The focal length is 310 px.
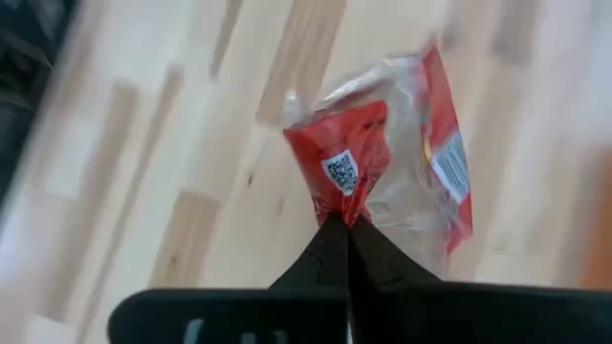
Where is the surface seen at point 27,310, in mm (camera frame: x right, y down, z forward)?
(-216, 105, 235)

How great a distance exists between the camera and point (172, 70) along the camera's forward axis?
0.802ft

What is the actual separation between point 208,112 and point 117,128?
0.247 feet

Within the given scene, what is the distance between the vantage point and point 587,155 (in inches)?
9.49

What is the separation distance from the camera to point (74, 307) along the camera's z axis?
0.235 meters

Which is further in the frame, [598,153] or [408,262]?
[598,153]

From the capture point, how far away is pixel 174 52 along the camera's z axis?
0.808ft

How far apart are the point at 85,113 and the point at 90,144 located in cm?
2.5

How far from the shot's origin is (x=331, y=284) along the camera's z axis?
60mm

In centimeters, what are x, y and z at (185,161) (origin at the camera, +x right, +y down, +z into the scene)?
(-9.3, -0.9, 23.6)

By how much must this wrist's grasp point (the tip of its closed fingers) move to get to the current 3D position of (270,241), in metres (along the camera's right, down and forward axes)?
(-0.038, 0.032, 0.118)

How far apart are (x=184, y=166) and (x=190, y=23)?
4.60 inches

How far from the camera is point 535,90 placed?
0.805 ft

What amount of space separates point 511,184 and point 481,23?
0.133 m

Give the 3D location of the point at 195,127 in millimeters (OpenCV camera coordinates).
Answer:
(-87, -35, 238)

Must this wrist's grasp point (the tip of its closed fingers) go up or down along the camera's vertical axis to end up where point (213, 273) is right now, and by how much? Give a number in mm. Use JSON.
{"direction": "down", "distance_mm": 55}

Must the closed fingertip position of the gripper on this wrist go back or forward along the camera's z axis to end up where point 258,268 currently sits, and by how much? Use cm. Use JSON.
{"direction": "forward", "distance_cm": 11.5}

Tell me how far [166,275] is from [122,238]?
0.046m

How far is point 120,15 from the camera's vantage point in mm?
249

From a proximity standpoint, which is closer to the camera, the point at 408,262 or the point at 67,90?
the point at 408,262

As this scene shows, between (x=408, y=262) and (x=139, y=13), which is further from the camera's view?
(x=139, y=13)

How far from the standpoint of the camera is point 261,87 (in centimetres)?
24.0

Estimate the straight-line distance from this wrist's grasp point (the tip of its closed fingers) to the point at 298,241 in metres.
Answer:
0.124

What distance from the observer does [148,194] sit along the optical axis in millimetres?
239

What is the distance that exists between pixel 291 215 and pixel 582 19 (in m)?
0.285
